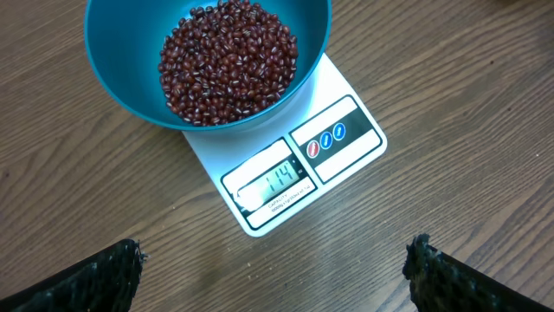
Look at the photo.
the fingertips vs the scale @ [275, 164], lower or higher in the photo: lower
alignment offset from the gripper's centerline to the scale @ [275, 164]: 0.1 inches to the left / 1.7 inches down
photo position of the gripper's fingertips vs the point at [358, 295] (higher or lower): higher
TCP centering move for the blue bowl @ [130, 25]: 4.6 inches to the left / 2.7 inches up
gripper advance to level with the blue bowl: 6.8 inches
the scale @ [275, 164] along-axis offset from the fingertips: 5.9 inches
